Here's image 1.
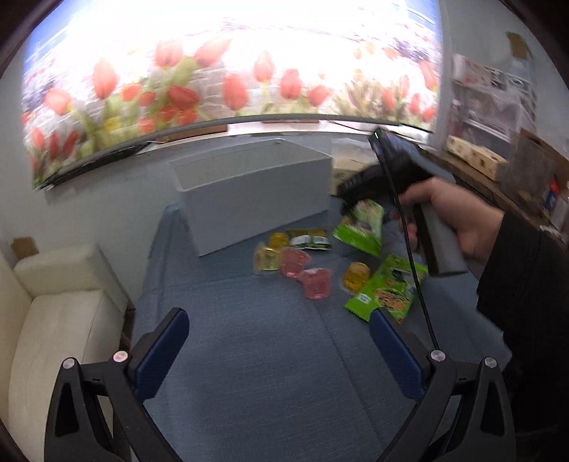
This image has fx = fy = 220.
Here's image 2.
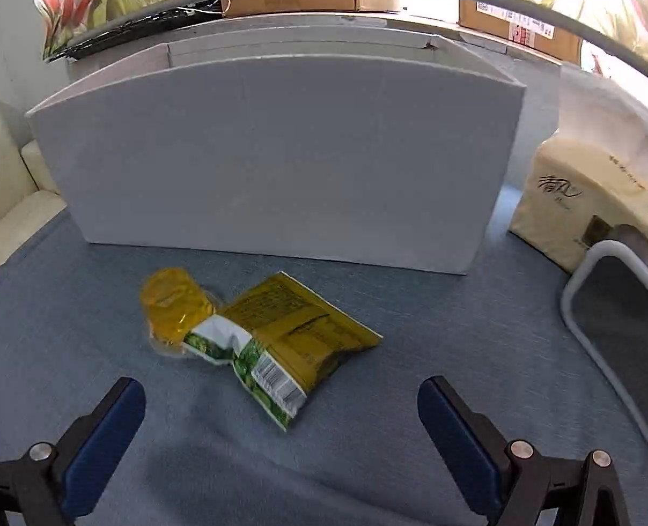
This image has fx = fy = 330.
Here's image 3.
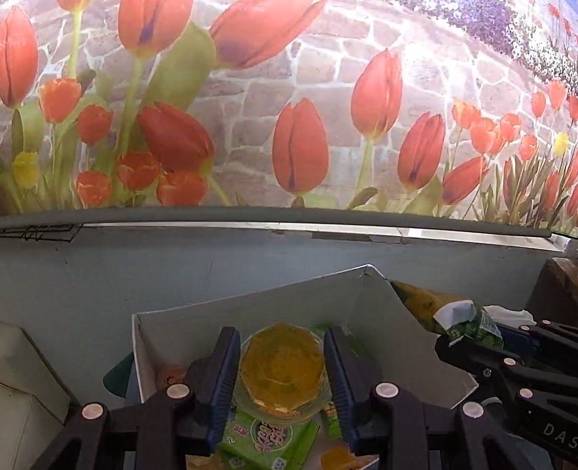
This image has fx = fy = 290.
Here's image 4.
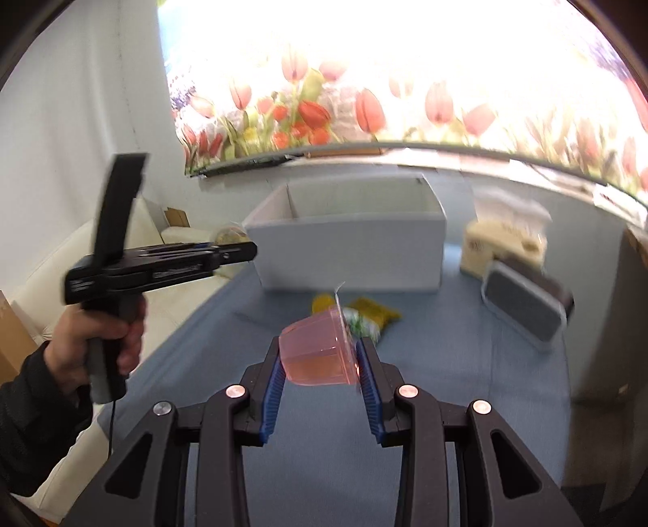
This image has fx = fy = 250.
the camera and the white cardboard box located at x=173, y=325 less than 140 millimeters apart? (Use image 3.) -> No.
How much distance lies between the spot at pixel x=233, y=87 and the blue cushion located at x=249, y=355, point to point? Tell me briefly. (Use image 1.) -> Just about 556 millimeters.
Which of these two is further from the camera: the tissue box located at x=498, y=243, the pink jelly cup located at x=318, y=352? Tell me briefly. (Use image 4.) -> I think the tissue box.
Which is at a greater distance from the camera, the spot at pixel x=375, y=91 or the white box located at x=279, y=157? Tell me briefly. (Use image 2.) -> The white box located at x=279, y=157 is further away.
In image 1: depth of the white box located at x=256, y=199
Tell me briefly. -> It's about 348 millimeters away.
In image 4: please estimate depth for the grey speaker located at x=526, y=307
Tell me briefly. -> I'd estimate 230 millimeters.
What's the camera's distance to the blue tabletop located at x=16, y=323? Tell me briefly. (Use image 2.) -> I'd say 156 millimeters.
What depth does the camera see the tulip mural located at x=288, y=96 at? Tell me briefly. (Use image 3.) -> Approximately 269 millimeters.
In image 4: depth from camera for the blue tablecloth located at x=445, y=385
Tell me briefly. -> I'd estimate 227 millimeters.
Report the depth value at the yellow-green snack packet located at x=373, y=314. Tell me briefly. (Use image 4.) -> Close to 311 millimeters.
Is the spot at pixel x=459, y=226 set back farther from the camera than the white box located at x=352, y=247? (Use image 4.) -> Yes.
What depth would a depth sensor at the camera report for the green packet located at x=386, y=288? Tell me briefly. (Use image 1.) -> I'd estimate 275 millimeters.
